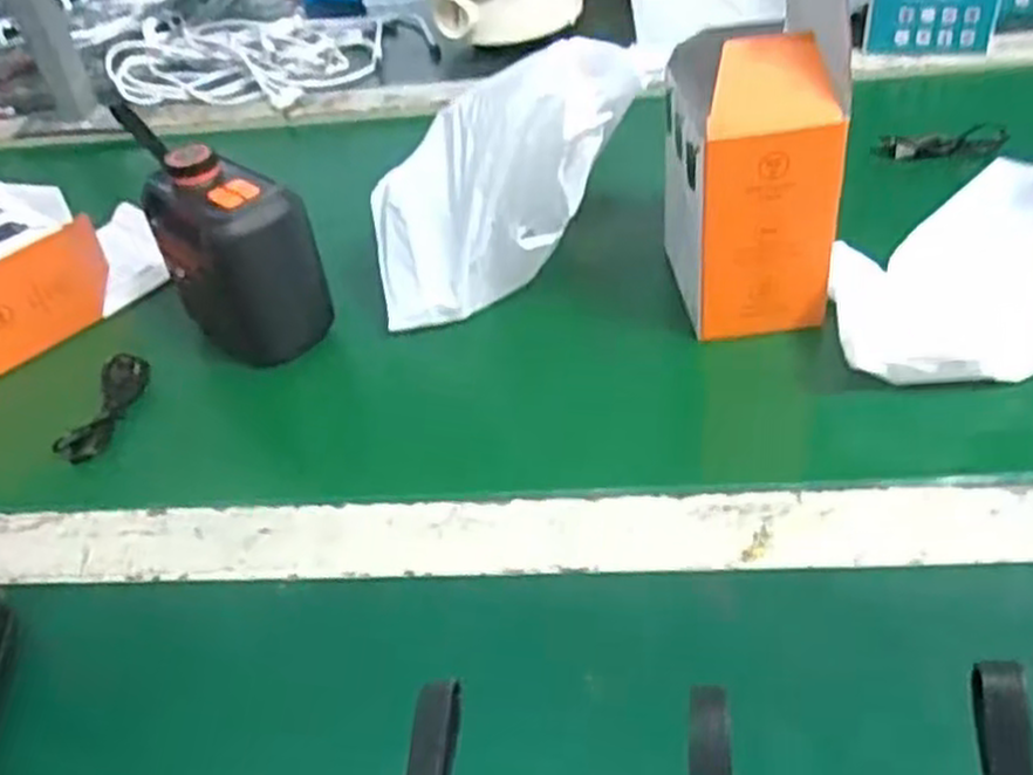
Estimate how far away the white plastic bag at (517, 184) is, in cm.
46.1
